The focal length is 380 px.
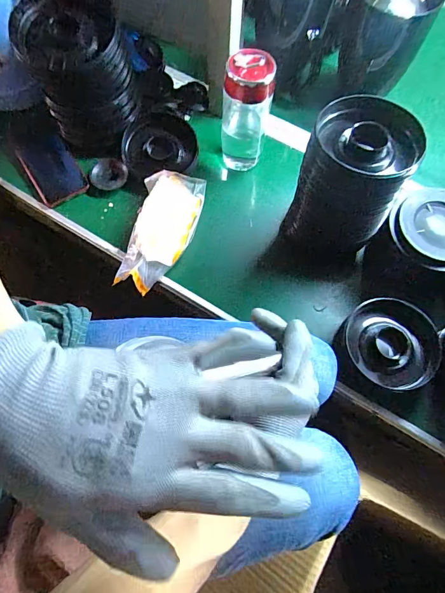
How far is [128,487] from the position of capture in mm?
184

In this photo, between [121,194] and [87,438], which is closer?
[87,438]

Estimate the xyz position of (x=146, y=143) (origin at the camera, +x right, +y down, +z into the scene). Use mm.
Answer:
(-125, -252, 634)

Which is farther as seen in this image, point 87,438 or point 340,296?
point 340,296

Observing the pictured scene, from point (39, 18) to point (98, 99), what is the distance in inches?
4.60

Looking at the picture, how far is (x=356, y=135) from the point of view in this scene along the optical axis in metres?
0.45

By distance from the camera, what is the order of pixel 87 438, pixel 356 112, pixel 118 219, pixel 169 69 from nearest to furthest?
pixel 87 438, pixel 356 112, pixel 118 219, pixel 169 69

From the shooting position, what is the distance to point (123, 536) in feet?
0.63

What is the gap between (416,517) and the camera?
0.49m

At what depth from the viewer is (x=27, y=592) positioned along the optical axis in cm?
31.7

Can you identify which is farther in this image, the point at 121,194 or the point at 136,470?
the point at 121,194

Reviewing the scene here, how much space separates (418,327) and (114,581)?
18.34 inches

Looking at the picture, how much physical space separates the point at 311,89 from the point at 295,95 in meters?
0.03

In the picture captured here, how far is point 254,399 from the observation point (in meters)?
0.21

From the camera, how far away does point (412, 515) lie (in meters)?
0.49

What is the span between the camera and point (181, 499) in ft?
0.62

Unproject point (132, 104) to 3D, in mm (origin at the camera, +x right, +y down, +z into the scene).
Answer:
(-147, -314, 629)

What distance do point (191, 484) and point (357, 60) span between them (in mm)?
736

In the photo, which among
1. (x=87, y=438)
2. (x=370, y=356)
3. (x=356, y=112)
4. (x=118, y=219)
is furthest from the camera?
(x=118, y=219)

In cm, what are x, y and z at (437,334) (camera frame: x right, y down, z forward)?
(29.2, 5.1, 52.4)

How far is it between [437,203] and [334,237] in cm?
14.0

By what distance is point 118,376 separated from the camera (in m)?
0.20

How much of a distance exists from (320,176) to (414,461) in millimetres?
494
